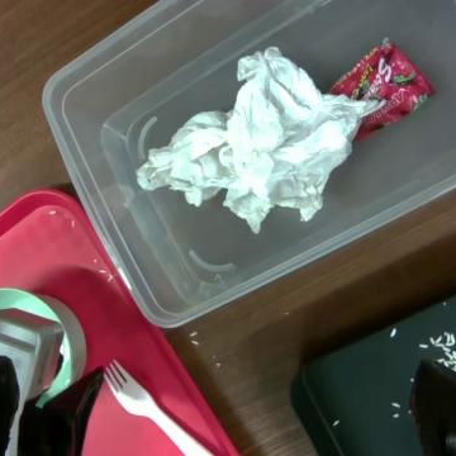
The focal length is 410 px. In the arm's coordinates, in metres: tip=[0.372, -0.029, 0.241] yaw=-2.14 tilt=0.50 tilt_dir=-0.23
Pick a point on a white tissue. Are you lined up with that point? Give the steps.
White tissue: pixel (264, 150)
Spot straight below the gripper: (268, 282)
Offset right in the image ≈ -0.002 m
Offset up in the image ≈ 0.101 m
Image right, in the arm's axes = (cos(yaw), sin(yaw)) = (cos(-2.14), sin(-2.14)) = (-0.539, -0.842)
Image up, in the arm's axes = (-sin(yaw), cos(yaw)) = (0.842, -0.539)
Move = offset right * image right + offset up * image up = -0.002 * (-0.539, -0.842) + 0.101 * (0.842, -0.539) = (0.086, -0.053) m
New position = tip + move = (0.372, -0.029) + (0.086, -0.053) = (0.458, -0.082) m
Length of the move = sqrt(0.086^2 + (-0.053)^2) = 0.101 m
Lined up (within 0.02 m)? 0.101 >= 0.02, so no
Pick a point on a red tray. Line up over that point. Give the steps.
Red tray: pixel (36, 252)
Spot straight below the gripper: (268, 282)
Offset right in the image ≈ -0.215 m
Offset up in the image ≈ 0.022 m
Image right, in the arm's axes = (cos(yaw), sin(yaw)) = (cos(-2.14), sin(-2.14)) = (-0.539, -0.842)
Image up, in the arm's axes = (-sin(yaw), cos(yaw)) = (0.842, -0.539)
Move = offset right * image right + offset up * image up = -0.215 * (-0.539, -0.842) + 0.022 * (0.842, -0.539) = (0.134, 0.169) m
New position = tip + move = (0.372, -0.029) + (0.134, 0.169) = (0.506, 0.140) m
Length of the move = sqrt(0.134^2 + 0.169^2) = 0.216 m
Lined up already (within 0.02 m)? 0.216 >= 0.02, so no
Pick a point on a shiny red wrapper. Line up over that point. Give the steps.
Shiny red wrapper: pixel (385, 77)
Spot straight below the gripper: (268, 282)
Offset right in the image ≈ 0.087 m
Offset up in the image ≈ 0.157 m
Image right, in the arm's axes = (cos(yaw), sin(yaw)) = (cos(-2.14), sin(-2.14)) = (-0.539, -0.842)
Image up, in the arm's axes = (-sin(yaw), cos(yaw)) = (0.842, -0.539)
Move = offset right * image right + offset up * image up = 0.087 * (-0.539, -0.842) + 0.157 * (0.842, -0.539) = (0.085, -0.158) m
New position = tip + move = (0.372, -0.029) + (0.085, -0.158) = (0.457, -0.187) m
Length of the move = sqrt(0.085^2 + (-0.158)^2) = 0.179 m
Lined up already (within 0.02 m)? 0.179 >= 0.02, so no
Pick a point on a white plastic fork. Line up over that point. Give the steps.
White plastic fork: pixel (134, 399)
Spot straight below the gripper: (268, 282)
Offset right in the image ≈ -0.114 m
Offset up in the image ≈ -0.104 m
Image right, in the arm's axes = (cos(yaw), sin(yaw)) = (cos(-2.14), sin(-2.14)) = (-0.539, -0.842)
Image up, in the arm's axes = (-sin(yaw), cos(yaw)) = (0.842, -0.539)
Move = offset right * image right + offset up * image up = -0.114 * (-0.539, -0.842) + (-0.104) * (0.842, -0.539) = (-0.026, 0.152) m
New position = tip + move = (0.372, -0.029) + (-0.026, 0.152) = (0.346, 0.123) m
Length of the move = sqrt((-0.026)^2 + 0.152^2) = 0.154 m
Lined up already (within 0.02 m)? 0.154 >= 0.02, so no
